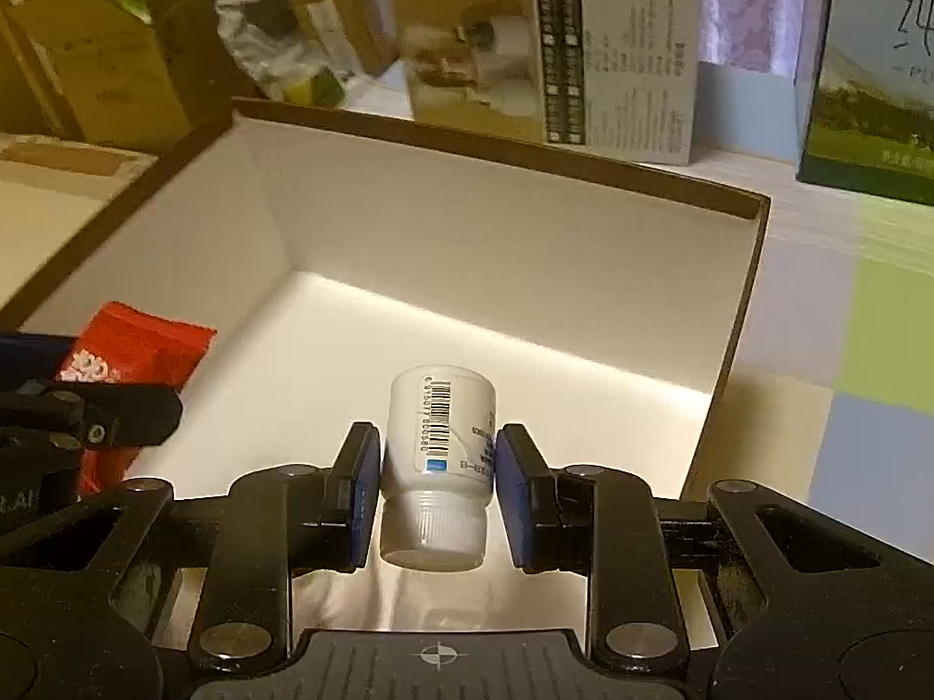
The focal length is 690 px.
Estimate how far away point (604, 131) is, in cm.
41.1
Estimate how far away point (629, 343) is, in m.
0.297
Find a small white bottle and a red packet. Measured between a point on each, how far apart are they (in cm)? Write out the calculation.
Small white bottle: pixel (441, 409), depth ≈ 14.1 cm
Red packet: pixel (122, 346), depth ≈ 18.8 cm
Difference across the image ≈ 9.4 cm
Depth difference = 18.8 − 14.1 = 4.7 cm
Distance = √(difference across the image² + depth difference²) = √(9.4² + 4.7²) = 10.5 cm
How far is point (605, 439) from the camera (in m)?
0.291
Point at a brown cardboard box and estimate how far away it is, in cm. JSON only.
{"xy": [338, 4], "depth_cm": 90.6}
